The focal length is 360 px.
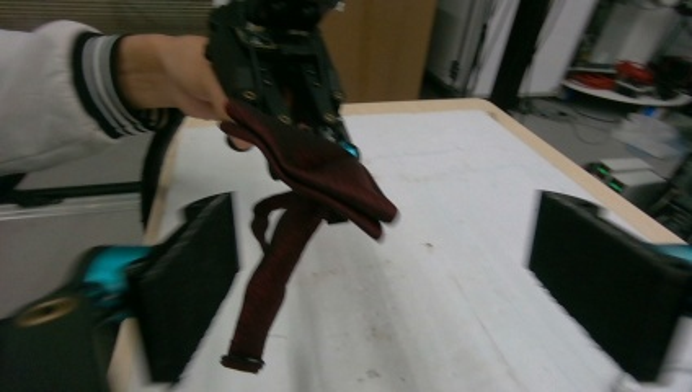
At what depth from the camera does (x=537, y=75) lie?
94.00 inches

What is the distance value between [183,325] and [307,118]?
16.0 cm

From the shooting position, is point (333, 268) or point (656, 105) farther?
point (656, 105)

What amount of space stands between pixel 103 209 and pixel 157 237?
100.8 cm

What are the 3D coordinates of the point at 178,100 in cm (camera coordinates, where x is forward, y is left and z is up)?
(26.3, 12.4, 7.2)

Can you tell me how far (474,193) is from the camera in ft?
1.426

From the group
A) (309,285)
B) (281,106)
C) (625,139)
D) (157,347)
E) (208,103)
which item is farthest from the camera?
(625,139)

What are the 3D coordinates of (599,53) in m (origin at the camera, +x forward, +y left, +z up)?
(2.790, -2.020, 1.140)

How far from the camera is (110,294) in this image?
0.064m

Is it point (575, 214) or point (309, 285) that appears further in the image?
point (309, 285)

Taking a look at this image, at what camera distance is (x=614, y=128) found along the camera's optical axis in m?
2.359

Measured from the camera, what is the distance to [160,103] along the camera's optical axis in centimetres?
27.6

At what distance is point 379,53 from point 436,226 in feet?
6.010

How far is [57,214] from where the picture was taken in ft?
3.671

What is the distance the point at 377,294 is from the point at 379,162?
8.62 inches

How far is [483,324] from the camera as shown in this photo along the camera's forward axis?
288 millimetres

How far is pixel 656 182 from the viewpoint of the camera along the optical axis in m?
1.497

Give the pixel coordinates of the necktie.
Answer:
(320, 173)
